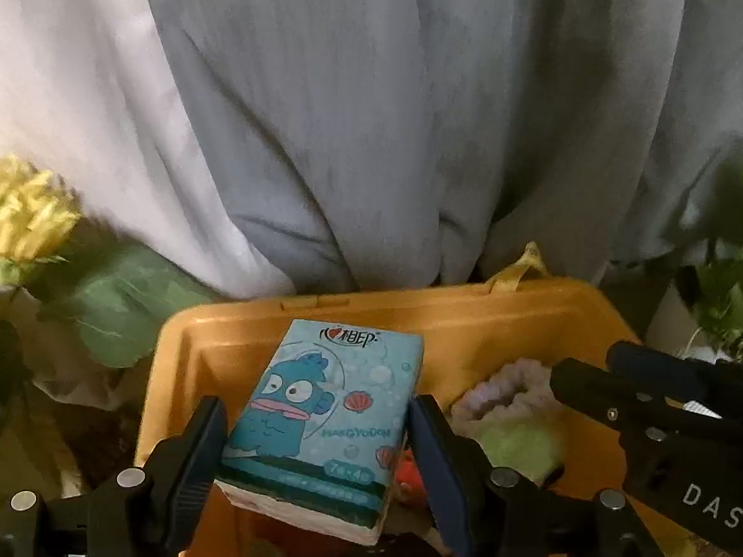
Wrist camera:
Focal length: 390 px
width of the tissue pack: 49 millimetres.
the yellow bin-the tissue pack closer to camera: The tissue pack.
